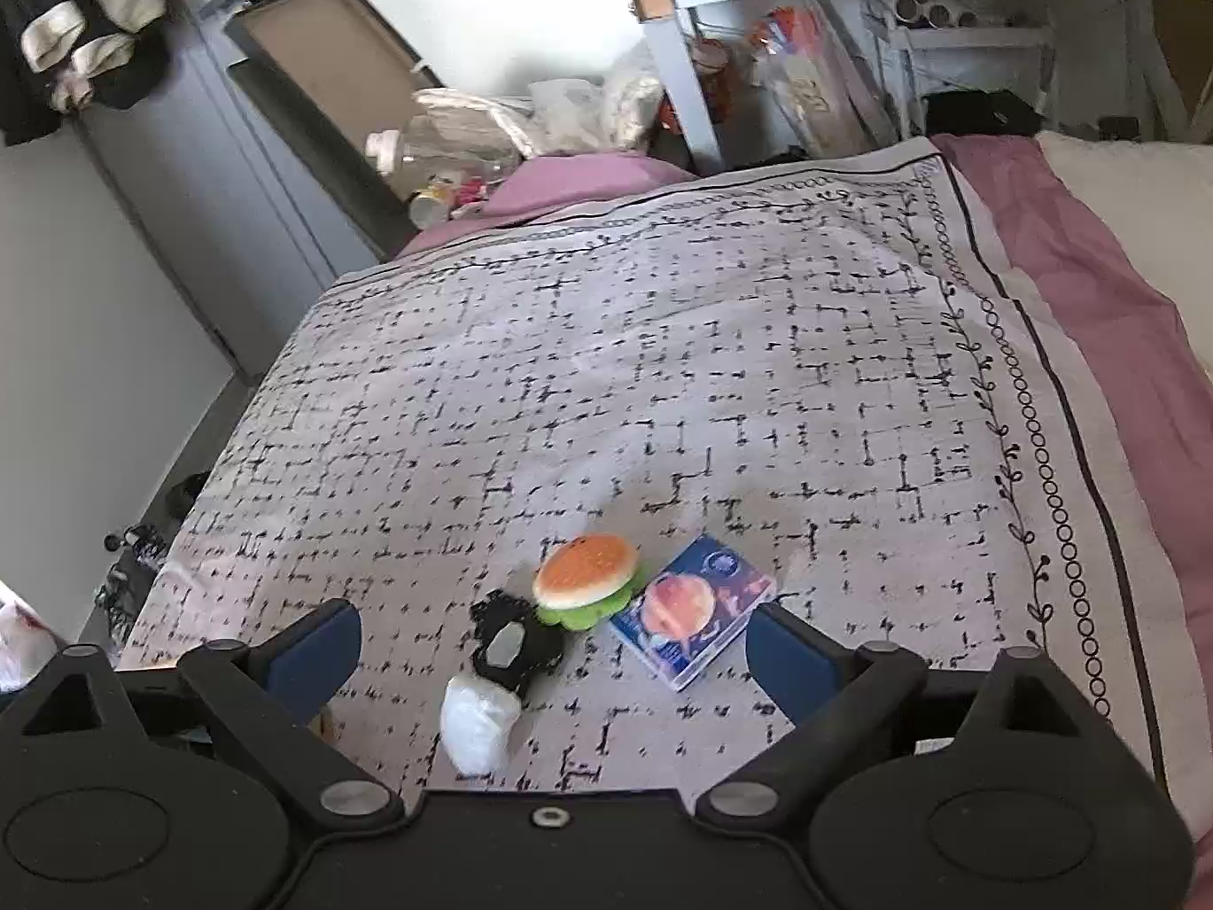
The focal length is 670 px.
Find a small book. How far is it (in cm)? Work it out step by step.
Position in the image: (696, 618)
Opposite edges: (642, 658), (743, 557)
Size in the image = sqrt((743 - 642)**2 + (658 - 557)**2) = 143 px
Real size ~ 6.9 cm
Depth = focal length * real size / size in the image = 670 * 6.9 / 143 = 32.3 cm
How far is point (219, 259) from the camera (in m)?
1.440
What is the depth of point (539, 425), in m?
0.477
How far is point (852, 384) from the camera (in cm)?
38.6
